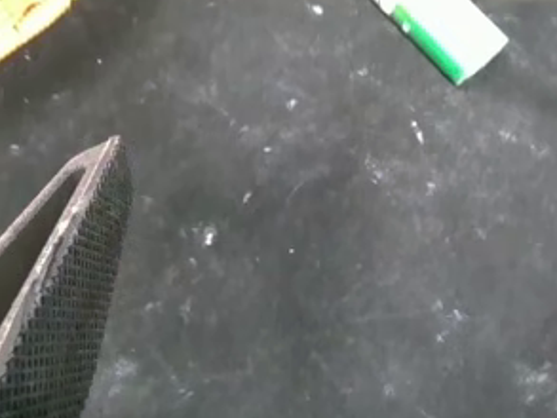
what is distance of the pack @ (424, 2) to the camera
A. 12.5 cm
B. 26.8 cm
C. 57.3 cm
B. 26.8 cm
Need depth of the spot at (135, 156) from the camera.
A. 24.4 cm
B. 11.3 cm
A. 24.4 cm
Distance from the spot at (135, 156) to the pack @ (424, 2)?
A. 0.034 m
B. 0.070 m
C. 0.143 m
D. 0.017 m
C. 0.143 m
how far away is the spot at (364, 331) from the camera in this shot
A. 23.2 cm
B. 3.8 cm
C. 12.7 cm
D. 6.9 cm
A. 23.2 cm
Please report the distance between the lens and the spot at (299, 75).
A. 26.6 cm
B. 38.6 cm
A. 26.6 cm
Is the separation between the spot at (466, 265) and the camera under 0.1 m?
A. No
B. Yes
A. No
